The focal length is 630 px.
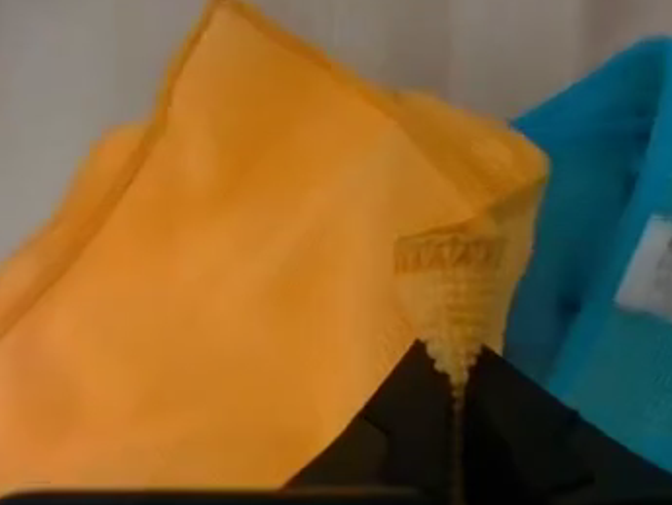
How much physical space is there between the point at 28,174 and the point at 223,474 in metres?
0.138

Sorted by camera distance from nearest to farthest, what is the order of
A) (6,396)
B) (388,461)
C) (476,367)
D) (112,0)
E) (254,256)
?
(388,461), (476,367), (254,256), (6,396), (112,0)

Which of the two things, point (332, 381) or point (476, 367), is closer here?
point (476, 367)

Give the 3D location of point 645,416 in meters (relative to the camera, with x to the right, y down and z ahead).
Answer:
(0.079, 0.042, 0.152)

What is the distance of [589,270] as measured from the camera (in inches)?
6.70

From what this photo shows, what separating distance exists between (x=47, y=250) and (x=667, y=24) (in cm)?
22.2

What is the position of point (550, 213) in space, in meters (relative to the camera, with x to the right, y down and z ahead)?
(0.062, -0.011, 0.178)

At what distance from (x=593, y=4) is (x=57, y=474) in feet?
0.757

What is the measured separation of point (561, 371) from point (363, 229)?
64 millimetres

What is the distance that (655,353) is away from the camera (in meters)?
0.153

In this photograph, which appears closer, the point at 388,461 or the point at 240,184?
the point at 388,461

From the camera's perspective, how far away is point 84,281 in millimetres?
224

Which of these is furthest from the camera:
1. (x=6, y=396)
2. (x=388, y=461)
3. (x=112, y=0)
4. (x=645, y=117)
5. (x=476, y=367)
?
(x=112, y=0)

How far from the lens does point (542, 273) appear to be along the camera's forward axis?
175mm

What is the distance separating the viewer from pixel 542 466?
0.061 metres

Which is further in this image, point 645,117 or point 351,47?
point 351,47

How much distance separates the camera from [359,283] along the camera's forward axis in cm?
16.9

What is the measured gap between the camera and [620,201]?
0.171 m

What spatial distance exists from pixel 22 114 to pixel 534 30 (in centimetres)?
19.4

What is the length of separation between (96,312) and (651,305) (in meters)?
0.173

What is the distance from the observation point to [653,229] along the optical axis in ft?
0.503

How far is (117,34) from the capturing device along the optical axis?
0.252 metres

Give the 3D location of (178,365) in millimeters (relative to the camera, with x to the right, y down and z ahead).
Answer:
(-49, 36, 204)
